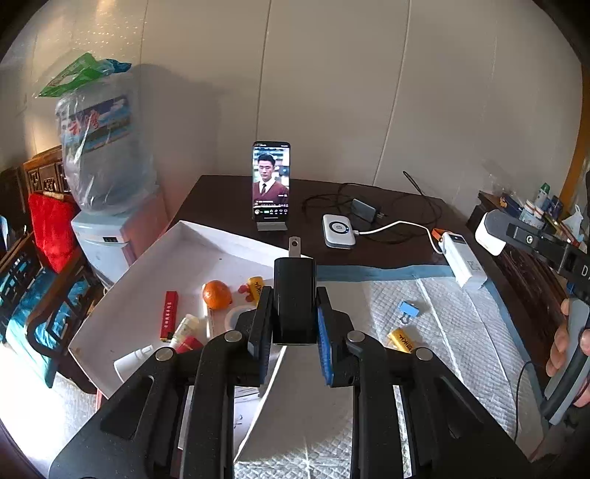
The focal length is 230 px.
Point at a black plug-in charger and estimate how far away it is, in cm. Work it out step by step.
Position in the image: (295, 295)
Opposite edges: (273, 291), (316, 291)
Span in pixels = 316 - 273 = 43 px
True span ≈ 2.1 cm
Distance = focal length * true span / span in pixels = 230 * 2.1 / 43 = 11.2 cm
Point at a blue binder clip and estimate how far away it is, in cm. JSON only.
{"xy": [408, 309], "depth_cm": 32.1}
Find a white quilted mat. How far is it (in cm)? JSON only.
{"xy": [460, 331], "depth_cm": 29.3}
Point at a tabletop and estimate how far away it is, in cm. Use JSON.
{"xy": [228, 192], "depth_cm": 56.1}
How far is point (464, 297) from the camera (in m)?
0.354
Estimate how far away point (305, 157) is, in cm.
66.2
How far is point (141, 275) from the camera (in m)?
0.302
